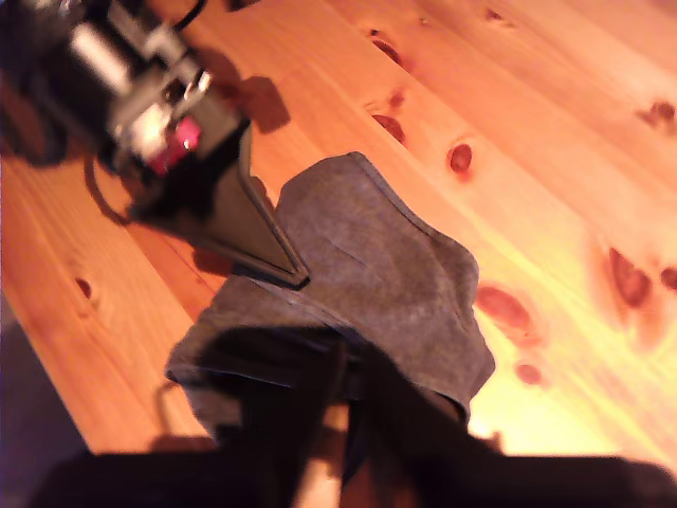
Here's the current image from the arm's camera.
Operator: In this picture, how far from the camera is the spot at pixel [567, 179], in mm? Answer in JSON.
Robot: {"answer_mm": 336}
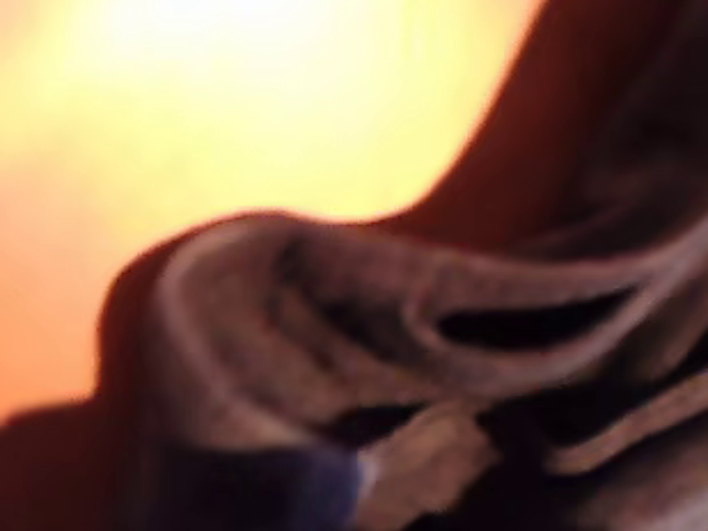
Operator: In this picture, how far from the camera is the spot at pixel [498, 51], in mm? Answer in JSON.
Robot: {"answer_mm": 116}
